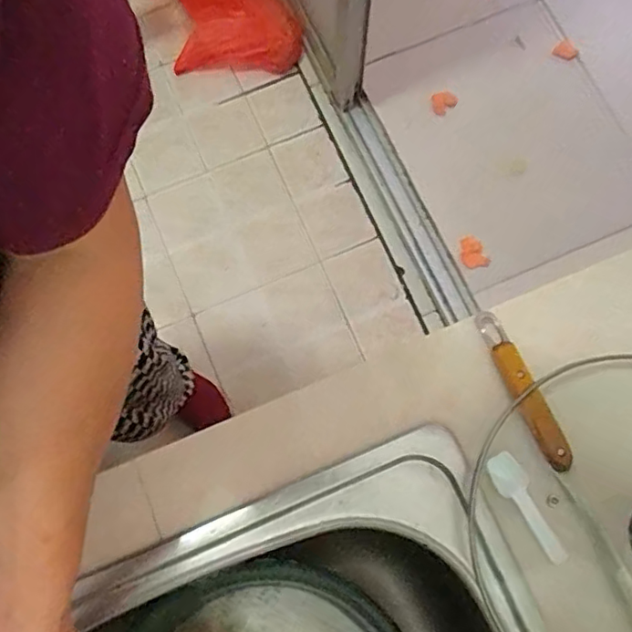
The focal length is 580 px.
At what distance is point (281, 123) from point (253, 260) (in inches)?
12.60

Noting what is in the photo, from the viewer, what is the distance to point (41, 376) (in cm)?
31.1

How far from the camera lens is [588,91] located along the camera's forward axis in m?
1.527

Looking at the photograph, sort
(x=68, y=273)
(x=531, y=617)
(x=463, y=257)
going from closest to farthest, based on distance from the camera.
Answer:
(x=68, y=273) → (x=531, y=617) → (x=463, y=257)

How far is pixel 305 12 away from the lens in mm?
1339

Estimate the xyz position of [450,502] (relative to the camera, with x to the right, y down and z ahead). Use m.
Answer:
(0.104, 0.144, 0.440)

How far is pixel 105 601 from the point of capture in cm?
41.8

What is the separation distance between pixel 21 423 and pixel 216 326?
0.936 m

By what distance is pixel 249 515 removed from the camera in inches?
17.43

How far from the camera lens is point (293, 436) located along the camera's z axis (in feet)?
1.526

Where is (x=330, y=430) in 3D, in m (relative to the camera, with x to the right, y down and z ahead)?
(0.012, 0.093, 0.464)

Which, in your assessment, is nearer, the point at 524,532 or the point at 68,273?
the point at 68,273

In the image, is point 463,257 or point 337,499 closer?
point 337,499

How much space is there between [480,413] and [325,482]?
0.437 ft

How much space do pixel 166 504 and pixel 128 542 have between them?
0.038 meters

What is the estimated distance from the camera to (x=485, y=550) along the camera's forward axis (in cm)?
43.2

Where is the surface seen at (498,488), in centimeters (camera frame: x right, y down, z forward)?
(14.1, 13.3, 44.1)

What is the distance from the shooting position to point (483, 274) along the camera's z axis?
4.763 ft

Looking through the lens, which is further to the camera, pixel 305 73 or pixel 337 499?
pixel 305 73

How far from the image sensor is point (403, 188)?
4.285 feet

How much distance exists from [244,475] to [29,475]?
17.7cm

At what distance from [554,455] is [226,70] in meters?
1.206

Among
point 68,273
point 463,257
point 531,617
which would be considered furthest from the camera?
point 463,257
